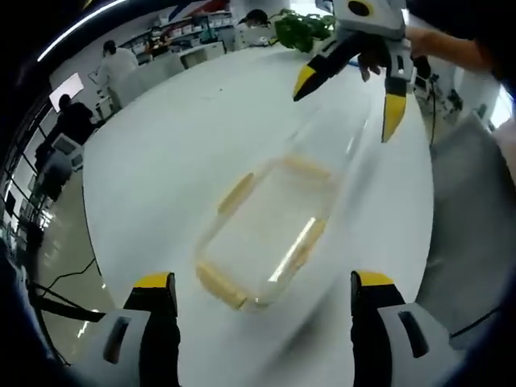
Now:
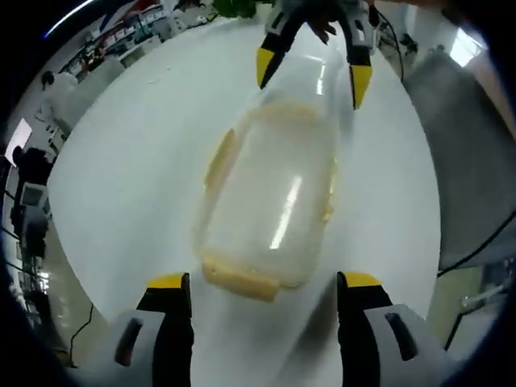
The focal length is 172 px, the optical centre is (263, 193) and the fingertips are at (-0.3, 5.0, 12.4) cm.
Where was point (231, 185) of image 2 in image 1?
[237, 218]
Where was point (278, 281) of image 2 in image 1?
[244, 295]
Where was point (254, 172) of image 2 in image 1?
[257, 213]
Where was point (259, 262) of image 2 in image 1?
[237, 278]
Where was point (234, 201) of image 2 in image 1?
[235, 230]
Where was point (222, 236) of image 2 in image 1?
[218, 251]
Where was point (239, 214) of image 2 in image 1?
[236, 240]
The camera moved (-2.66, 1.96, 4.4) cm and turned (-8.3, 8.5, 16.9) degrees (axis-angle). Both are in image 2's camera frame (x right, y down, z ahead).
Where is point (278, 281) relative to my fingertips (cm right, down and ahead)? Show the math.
Same point in image 1: (244, 295)
Lens distortion: noticeable, but triangulation still works here
Corrected for the turn = (244, 295) rotated by (8.3, -8.5, -16.9) degrees = (246, 270)
Disparity in x = 246 - 278 = -32 px
Pixels from centre = 246 - 263 = -17 px
Depth = (focal length × move right - pixels from centre × move ahead) / disparity = (172 × (-2.66) - (-17) × 4.4) / (-32) = (-457.52 - (-74.8)) / (-32) = -382.72 / (-32) = 12.0 cm
Right of the camera ≈ 1.1 cm
Down from the camera ≈ 6.8 cm
From the fingertips = (right, down, depth) - fingertips = (1.1, 6.8, 12.0) - (-0.3, 5.0, 12.4) = (1.4, 1.8, -0.4) cm
Would the fingertips close on that exact spot? maybe
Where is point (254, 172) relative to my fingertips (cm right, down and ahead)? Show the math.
Same point in image 1: (257, 213)
Lens distortion: small
Corrected for the turn = (257, 213) rotated by (8.3, -8.5, -16.9) degrees = (234, 193)
Disparity in y = 193 - 172 = 21 px
Pixels from centre = 193 - 193 = 0 px
Depth = (focal length × move down - pixels from centre × move ahead) / disparity = (172 × 1.96 - 0 × 4.4) / 21 = (337.12 - 0) / 21 = 337.12 / 21 = 16.1 cm
Right of the camera = (x - centre x) × depth / focal length = (254 - 263) × 16.1 / 172 = -0.8 cm
Down from the camera = (y - centre y) × depth / focal length = (172 - 193) × 16.1 / 172 = -2.0 cm
From the fingertips = (right, down, depth) - fingertips = (-0.8, -2.0, 16.1) - (-0.3, 5.0, 12.4) = (-0.5, -7.0, 3.7) cm
Would the fingertips close on that exact spot? no
